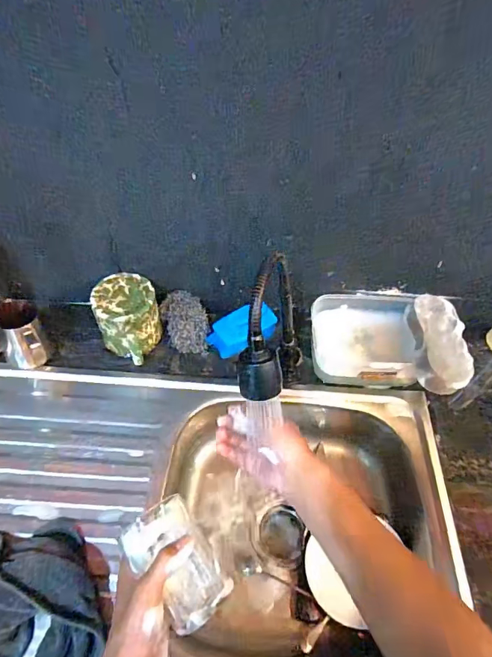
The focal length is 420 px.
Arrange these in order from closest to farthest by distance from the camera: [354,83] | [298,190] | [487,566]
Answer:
[487,566]
[354,83]
[298,190]

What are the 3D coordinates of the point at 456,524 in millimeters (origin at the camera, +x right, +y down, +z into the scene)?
(291, 271, 576)

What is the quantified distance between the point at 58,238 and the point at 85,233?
0.042m

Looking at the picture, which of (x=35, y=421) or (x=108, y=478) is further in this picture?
(x=35, y=421)

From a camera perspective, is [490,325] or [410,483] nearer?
[410,483]

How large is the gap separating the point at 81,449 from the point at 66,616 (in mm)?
213

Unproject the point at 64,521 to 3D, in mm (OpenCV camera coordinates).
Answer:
(-243, 259, 559)

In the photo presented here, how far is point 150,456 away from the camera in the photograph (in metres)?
0.604

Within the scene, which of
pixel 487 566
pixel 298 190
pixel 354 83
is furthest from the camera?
pixel 298 190

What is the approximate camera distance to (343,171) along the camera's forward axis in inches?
26.23

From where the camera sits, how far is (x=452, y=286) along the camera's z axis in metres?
0.708

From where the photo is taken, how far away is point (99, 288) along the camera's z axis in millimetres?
669

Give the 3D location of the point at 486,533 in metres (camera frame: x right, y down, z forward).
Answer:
(0.329, 0.280, 0.571)

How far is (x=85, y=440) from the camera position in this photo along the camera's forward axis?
63.1 cm

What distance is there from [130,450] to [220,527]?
19.4cm

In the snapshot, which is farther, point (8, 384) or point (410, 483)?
point (8, 384)

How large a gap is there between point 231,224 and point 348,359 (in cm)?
29.8

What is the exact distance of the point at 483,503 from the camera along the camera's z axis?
589mm

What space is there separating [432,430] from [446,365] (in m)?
0.117

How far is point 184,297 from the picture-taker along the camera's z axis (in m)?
0.726

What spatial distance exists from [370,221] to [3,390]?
2.190 feet

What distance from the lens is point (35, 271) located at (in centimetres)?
67.1

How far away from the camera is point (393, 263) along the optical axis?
708mm
